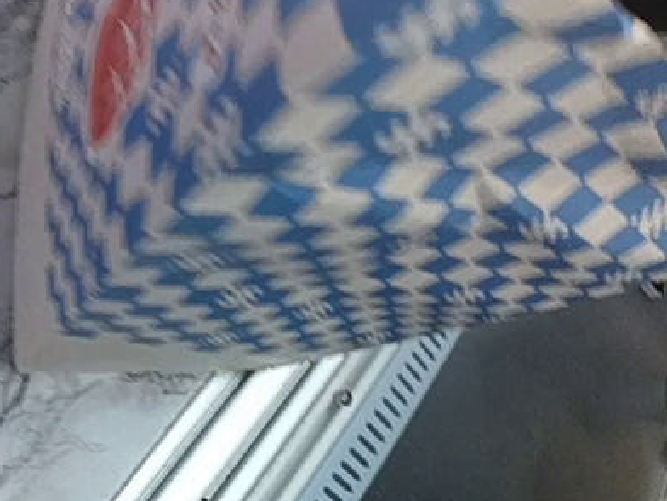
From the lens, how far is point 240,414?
1.028 ft

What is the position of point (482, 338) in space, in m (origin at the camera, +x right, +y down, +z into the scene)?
(0.117, 0.068, 0.436)

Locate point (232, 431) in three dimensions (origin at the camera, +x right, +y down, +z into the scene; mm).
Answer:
(-57, 101, 307)

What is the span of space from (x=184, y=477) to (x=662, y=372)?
1.878 feet

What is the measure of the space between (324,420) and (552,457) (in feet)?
0.775

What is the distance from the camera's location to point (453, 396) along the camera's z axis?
405 millimetres

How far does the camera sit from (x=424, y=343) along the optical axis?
0.400 m

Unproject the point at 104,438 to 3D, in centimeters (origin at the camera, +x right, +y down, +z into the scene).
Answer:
(-11.9, 9.4, 26.9)

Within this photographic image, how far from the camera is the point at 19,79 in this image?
28.9 cm

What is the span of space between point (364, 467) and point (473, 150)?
289mm

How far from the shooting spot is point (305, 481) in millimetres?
324

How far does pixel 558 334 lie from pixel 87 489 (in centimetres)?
41.1

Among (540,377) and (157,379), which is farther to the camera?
(540,377)

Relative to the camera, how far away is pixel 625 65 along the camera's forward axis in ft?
0.276

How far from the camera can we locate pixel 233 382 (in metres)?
0.315

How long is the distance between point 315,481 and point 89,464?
5.37 inches

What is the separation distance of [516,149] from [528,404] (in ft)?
1.291

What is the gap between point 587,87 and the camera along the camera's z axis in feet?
0.294

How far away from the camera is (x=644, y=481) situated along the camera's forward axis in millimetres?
531
